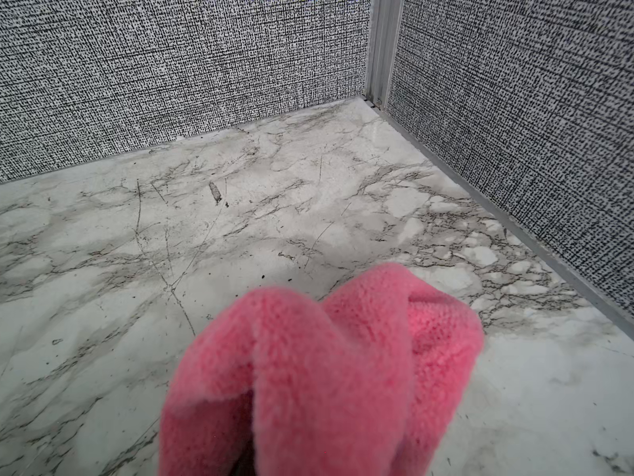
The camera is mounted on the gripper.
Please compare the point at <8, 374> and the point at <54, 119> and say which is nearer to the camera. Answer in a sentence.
Of the two, the point at <8, 374> and the point at <54, 119>, the one nearest the camera is the point at <8, 374>.
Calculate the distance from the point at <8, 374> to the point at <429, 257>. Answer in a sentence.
Measured in 3D, the distance from the point at <8, 374> to the point at <429, 257> is 0.392 metres.
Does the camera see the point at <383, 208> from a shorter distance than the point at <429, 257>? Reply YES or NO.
NO
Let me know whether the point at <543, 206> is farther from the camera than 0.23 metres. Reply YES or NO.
YES
